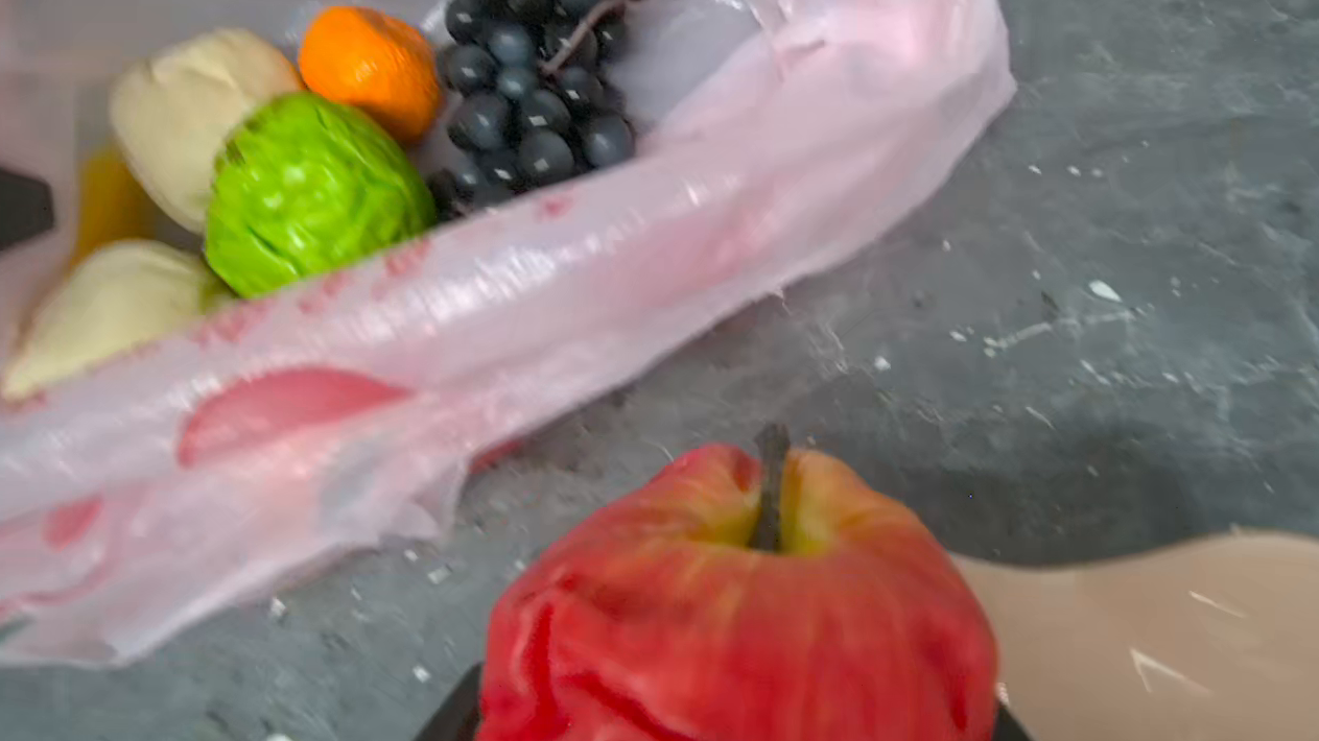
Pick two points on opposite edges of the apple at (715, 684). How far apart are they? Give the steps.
True size ≈ 5.3 cm
Edge pixels: (481, 684), (995, 684)
Size in the image = 995 - 481 = 514 px
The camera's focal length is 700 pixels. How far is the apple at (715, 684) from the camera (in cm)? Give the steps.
Depth = focal length × true size / size in the image = 700 × 5.3 / 514 = 7.2 cm
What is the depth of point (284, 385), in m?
0.158
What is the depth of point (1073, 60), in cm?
27.9
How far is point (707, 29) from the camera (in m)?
0.314
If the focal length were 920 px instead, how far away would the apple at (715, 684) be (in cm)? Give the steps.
Depth = focal length × true size / size in the image = 920 × 5.3 / 514 = 9.5 cm
